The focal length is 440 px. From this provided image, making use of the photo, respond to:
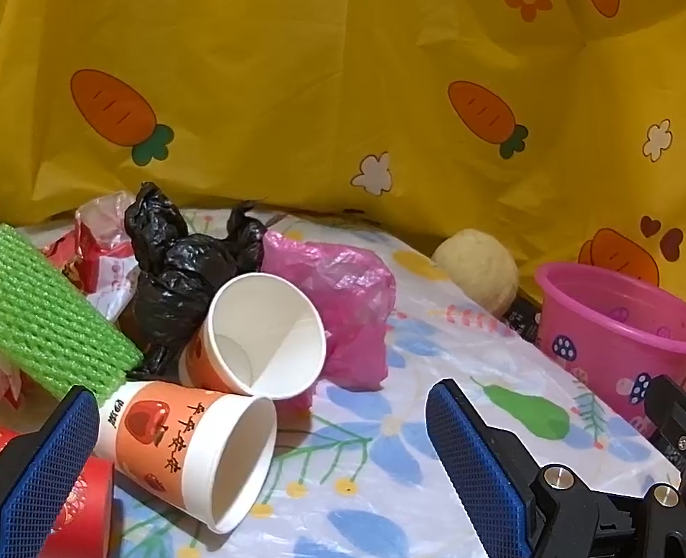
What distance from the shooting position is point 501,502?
75mm

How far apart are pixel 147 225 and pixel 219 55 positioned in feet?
1.133

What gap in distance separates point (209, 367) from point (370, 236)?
1.372 feet

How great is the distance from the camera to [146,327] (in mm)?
220

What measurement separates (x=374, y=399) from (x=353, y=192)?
0.333 m

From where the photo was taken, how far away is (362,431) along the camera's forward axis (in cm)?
28.6

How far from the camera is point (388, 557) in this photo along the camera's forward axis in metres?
0.195

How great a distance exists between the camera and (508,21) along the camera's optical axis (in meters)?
0.580

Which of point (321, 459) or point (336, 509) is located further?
point (321, 459)

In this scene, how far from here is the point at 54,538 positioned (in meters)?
0.123

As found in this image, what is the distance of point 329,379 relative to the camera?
0.328 m

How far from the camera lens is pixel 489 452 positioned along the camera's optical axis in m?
0.086

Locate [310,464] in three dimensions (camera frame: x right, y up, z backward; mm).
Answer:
(-16, -112, -247)

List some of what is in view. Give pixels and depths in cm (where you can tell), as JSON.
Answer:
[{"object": "pink bag", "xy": [334, 288], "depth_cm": 29.4}, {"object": "green foam net", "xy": [32, 309]}, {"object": "black bag", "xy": [182, 266], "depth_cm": 22.5}, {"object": "red cup", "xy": [85, 518], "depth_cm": 13.1}]

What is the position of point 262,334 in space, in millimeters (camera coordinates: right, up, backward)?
(-47, -33, -254)

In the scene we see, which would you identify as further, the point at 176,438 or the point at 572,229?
the point at 572,229

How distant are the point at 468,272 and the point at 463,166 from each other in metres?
0.202

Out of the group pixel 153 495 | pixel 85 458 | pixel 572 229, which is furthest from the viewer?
pixel 572 229
